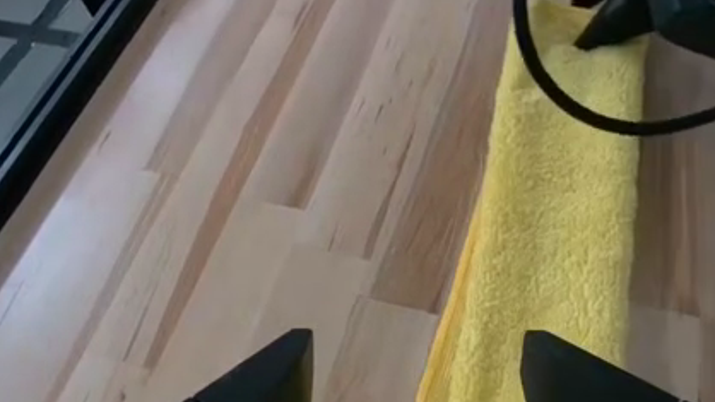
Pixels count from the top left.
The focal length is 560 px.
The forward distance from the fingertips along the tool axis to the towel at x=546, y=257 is 16.6 cm.
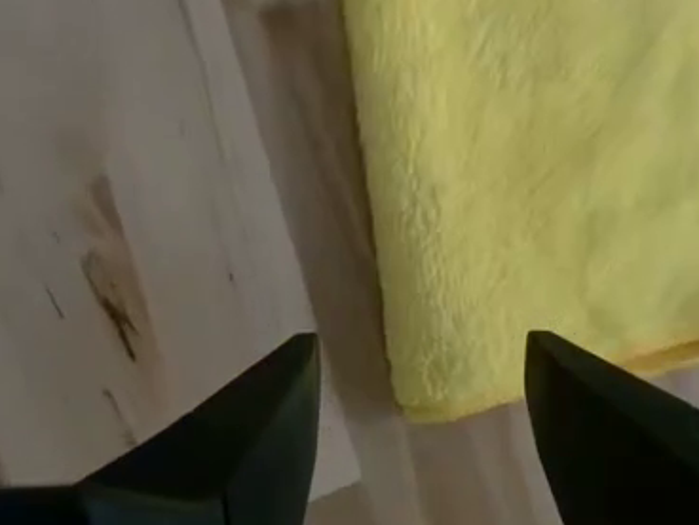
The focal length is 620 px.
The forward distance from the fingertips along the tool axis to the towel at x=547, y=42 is 13.0 cm.
